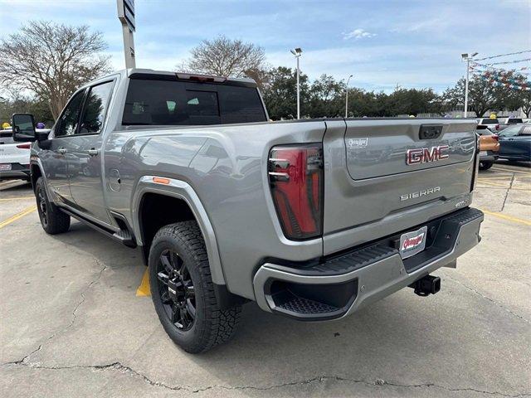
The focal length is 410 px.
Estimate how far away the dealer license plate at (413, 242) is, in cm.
257.6
